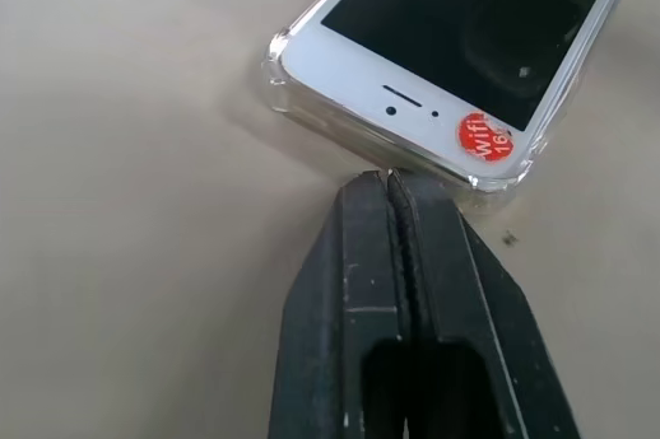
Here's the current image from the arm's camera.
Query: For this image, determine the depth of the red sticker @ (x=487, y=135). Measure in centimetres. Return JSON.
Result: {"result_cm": 10.6}
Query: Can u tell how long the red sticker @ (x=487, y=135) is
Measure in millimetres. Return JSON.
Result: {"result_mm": 12}
